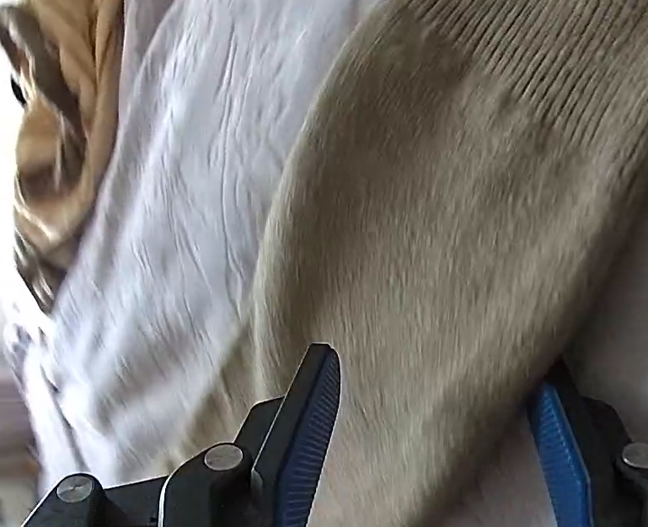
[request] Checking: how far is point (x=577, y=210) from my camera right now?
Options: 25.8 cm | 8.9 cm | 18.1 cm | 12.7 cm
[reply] 8.9 cm
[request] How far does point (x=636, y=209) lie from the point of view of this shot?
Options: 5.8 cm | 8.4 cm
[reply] 8.4 cm
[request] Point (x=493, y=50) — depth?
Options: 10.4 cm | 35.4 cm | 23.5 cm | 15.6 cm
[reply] 10.4 cm
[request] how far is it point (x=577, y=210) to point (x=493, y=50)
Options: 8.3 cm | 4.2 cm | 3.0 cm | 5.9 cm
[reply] 4.2 cm
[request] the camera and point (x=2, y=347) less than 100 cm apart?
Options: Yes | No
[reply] No
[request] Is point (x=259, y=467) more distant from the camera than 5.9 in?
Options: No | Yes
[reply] No
